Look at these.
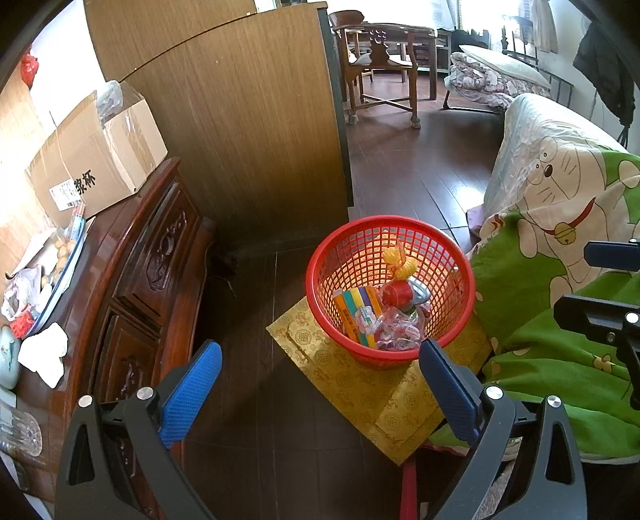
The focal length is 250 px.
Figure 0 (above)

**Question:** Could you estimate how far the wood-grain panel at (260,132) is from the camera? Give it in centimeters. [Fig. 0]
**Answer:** 52.5

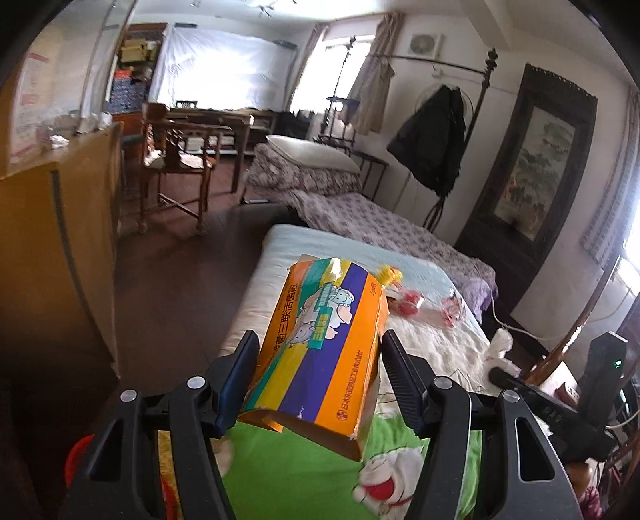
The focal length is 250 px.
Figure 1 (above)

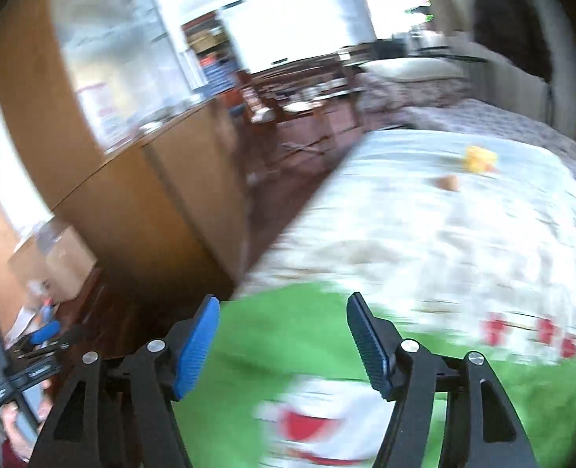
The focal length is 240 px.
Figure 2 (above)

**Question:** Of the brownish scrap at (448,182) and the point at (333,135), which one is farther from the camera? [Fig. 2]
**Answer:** point at (333,135)

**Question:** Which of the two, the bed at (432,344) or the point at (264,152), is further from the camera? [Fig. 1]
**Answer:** point at (264,152)

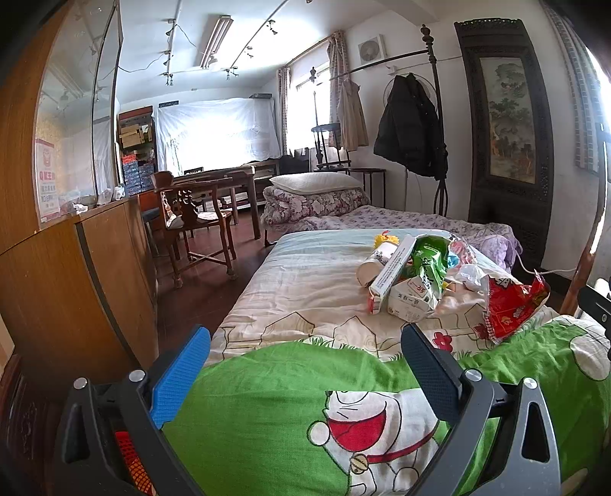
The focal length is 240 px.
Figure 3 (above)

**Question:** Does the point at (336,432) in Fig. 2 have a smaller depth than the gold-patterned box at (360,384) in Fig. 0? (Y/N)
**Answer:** Y.

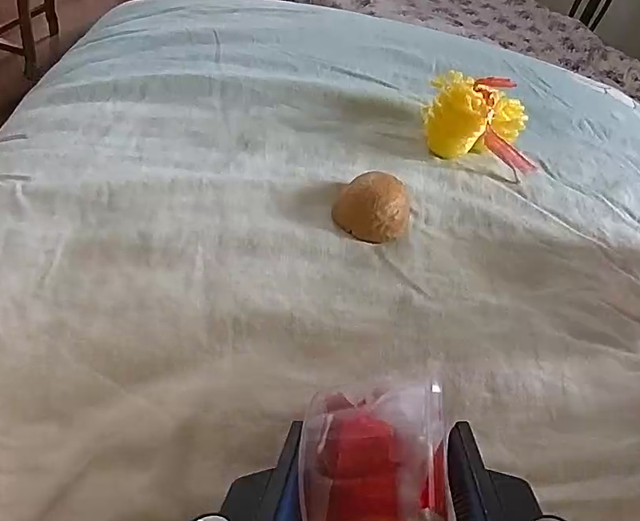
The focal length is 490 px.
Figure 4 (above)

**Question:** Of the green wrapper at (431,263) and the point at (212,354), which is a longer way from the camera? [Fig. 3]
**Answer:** green wrapper at (431,263)

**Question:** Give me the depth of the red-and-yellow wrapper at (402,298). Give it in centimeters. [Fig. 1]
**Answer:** 42.1

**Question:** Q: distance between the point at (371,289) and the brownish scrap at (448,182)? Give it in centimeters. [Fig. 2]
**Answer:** 21.7

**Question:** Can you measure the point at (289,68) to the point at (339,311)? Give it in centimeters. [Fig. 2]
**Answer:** 211.1

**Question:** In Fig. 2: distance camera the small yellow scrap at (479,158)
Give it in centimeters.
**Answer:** 27.6

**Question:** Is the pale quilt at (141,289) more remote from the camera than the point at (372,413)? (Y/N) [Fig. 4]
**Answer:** Y.

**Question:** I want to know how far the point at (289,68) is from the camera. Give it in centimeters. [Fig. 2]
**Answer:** 169.5

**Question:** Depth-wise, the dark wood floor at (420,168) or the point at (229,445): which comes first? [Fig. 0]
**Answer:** point at (229,445)

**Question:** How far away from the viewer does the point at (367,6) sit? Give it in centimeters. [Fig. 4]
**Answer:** 82.9

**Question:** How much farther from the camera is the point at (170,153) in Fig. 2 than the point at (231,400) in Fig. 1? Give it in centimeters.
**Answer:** 55.3

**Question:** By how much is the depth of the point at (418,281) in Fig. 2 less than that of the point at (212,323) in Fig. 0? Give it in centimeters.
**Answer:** 49.9

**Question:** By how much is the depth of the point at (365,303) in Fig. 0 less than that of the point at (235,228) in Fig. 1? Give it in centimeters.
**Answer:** 123.6

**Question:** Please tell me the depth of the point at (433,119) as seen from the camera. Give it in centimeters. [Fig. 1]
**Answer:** 105.6

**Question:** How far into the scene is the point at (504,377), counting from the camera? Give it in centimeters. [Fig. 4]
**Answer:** 15.5

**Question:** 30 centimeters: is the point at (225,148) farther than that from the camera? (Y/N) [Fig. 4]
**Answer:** N.

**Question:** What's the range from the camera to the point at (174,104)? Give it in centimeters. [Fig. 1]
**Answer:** 214.9

